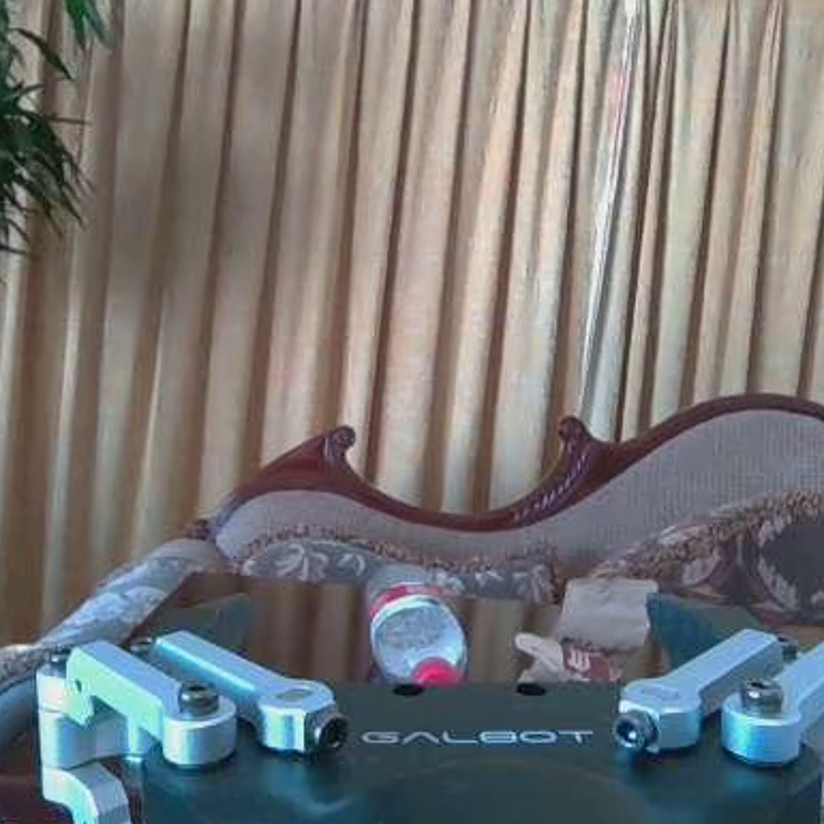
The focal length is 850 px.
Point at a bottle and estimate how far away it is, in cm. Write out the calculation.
Position in the image: (416, 630)
Edges: (371, 624), (459, 624)
Size in pixels = 459 - 371 = 88 px
True size: about 6.7 cm
Depth = focal length * true size / size in pixels = 850 * 6.7 / 88 = 64.7 cm
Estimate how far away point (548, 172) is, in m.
2.552
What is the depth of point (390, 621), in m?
0.624
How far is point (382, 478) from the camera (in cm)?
258.1
